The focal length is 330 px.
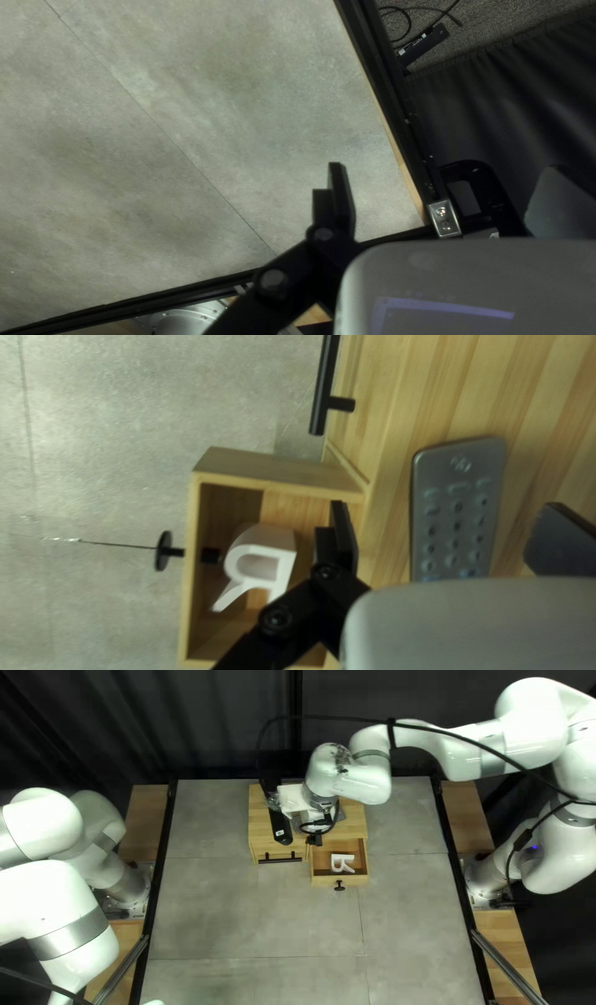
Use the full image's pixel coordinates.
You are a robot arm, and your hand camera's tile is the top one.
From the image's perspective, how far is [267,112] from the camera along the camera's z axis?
9.95 inches

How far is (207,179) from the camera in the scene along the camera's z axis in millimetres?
304

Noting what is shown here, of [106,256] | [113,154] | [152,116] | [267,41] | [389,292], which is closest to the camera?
[389,292]

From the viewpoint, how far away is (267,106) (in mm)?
249

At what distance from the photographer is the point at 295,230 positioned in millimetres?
338

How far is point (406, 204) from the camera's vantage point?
29.9 centimetres

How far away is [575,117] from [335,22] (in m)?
0.660

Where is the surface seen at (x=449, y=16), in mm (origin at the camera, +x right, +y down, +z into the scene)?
(420, -423, 917)

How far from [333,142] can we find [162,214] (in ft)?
0.643

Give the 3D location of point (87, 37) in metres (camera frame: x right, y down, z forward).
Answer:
(-0.143, -0.091, 0.228)

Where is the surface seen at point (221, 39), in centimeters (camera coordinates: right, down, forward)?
(-4.9, -8.6, 22.1)

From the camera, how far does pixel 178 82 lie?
0.801ft

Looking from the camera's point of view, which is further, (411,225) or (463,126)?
(463,126)

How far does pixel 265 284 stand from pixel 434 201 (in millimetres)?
229

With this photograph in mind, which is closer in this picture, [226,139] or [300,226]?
[226,139]

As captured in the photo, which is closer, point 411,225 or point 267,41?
point 267,41

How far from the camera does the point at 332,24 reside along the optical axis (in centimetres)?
20.7

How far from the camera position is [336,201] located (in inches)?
4.83

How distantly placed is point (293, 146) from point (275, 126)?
2.4 centimetres

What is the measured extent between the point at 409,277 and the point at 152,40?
0.735 ft

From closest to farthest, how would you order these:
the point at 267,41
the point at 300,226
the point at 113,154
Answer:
the point at 267,41
the point at 113,154
the point at 300,226

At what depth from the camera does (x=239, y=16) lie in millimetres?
210

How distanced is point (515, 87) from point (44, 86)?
0.880 meters
